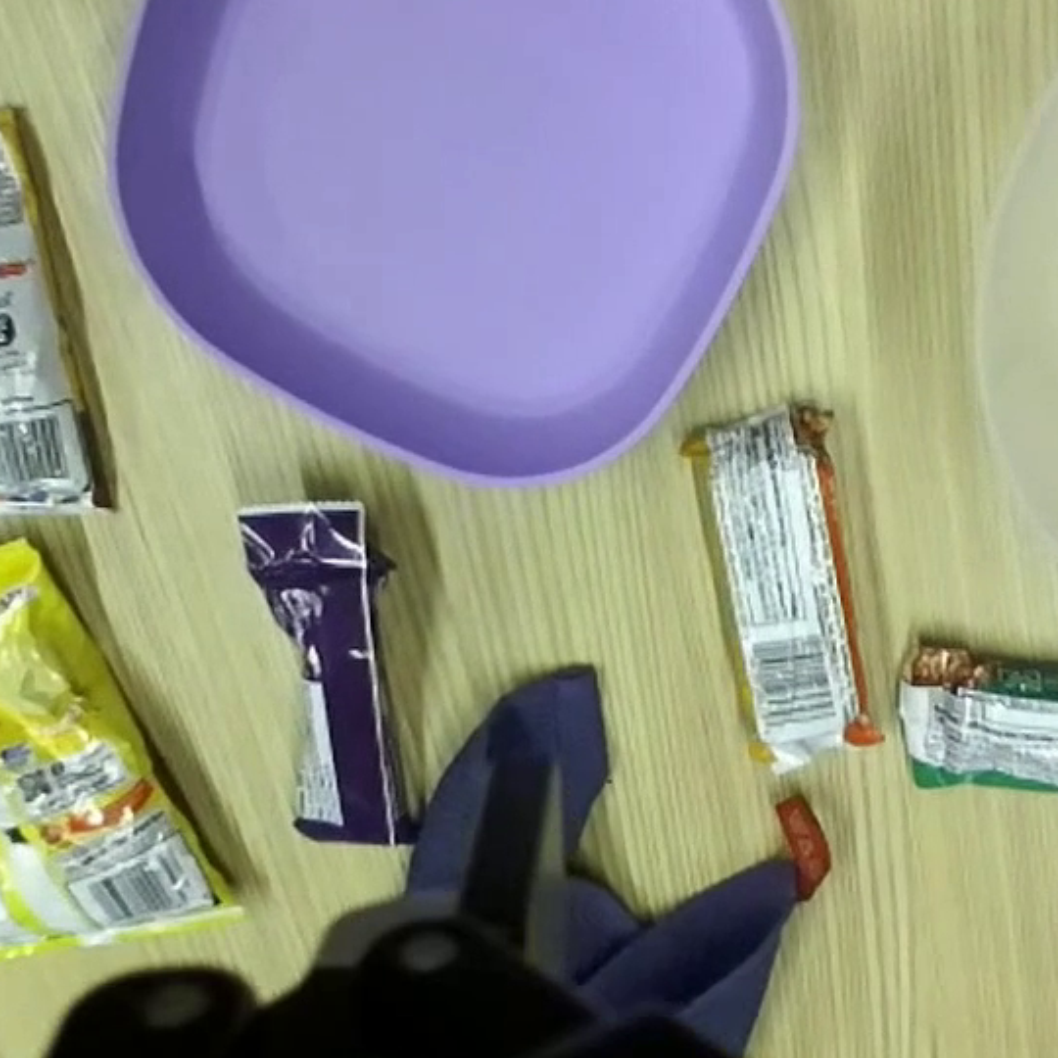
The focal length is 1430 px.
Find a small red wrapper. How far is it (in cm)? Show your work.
Pixel: (802, 847)
Edges: (793, 792), (816, 887)
Apparent span = √((816 - 793)² + (887 - 792)²) = 98 px
True span ≈ 3.5 cm
Depth = focal length × true span / apparent span = 1430 × 3.5 / 98 = 51.1 cm
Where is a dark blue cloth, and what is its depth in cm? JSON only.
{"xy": [665, 961], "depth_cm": 53.9}
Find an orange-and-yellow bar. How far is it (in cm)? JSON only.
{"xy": [782, 588], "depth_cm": 46.0}
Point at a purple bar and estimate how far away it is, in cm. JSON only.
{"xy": [332, 665], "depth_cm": 47.5}
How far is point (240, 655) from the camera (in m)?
0.519
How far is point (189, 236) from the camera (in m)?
0.444
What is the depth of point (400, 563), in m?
0.498
